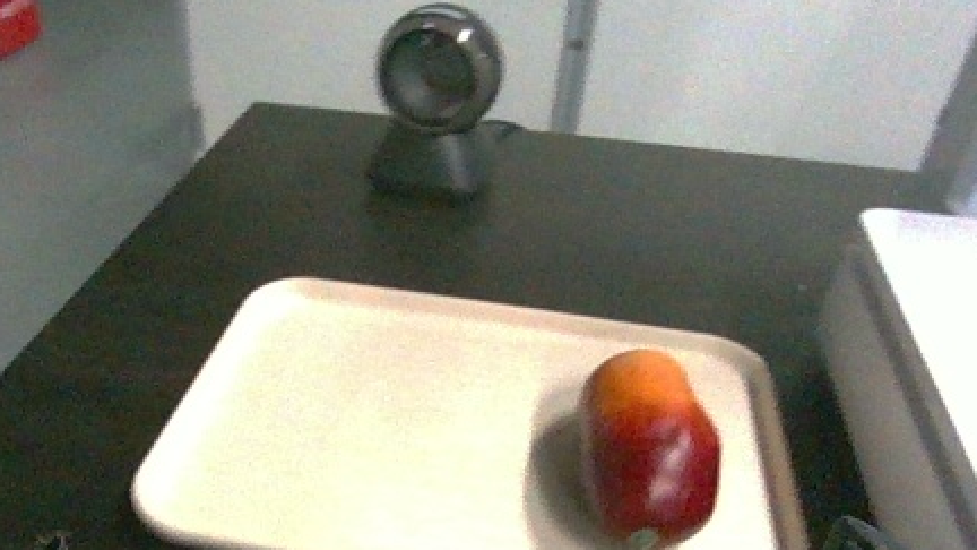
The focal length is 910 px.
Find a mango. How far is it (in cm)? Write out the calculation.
Pixel: (647, 447)
Edges: (581, 453), (719, 446)
Span in the image = sqrt((719 - 581)**2 + (453 - 446)**2) = 138 px
Actual span ~ 5.9 cm
Depth = focal length * actual span / span in the image = 910 * 5.9 / 138 = 38.9 cm
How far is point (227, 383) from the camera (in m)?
0.501
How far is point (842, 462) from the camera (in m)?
0.458
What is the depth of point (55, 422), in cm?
47.7
